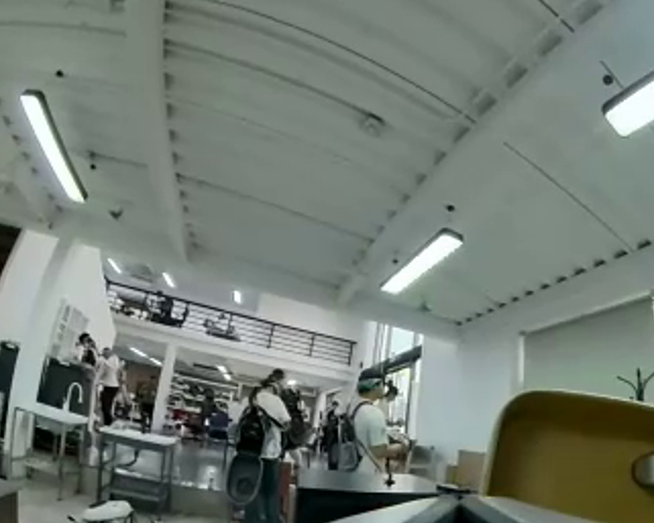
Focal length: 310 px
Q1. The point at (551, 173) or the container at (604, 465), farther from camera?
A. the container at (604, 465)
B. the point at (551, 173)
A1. B

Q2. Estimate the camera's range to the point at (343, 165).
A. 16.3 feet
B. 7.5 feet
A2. B

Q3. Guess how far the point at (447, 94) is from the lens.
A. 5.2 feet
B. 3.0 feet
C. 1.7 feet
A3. A

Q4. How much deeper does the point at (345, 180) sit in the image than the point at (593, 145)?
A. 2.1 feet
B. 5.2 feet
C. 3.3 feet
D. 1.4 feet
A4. C

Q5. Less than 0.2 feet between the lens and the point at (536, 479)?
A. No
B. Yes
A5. A

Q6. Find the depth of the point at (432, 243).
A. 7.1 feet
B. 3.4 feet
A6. A

